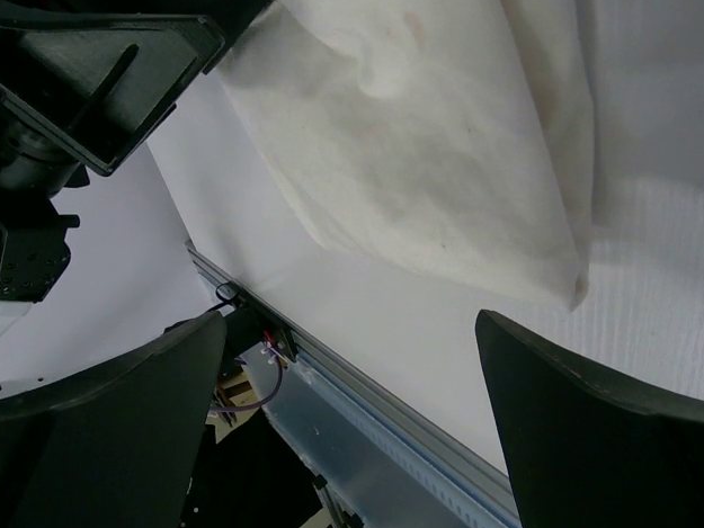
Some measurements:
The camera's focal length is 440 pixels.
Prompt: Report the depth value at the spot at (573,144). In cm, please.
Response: roughly 17.1 cm

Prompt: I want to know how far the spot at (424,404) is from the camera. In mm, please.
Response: roughly 389 mm

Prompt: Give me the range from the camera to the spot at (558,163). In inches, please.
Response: roughly 7.1 in

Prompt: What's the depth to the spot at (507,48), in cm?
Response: roughly 17.2 cm

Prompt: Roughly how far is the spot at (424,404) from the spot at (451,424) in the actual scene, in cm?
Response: roughly 3.2 cm

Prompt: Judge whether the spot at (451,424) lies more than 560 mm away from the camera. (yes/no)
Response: no

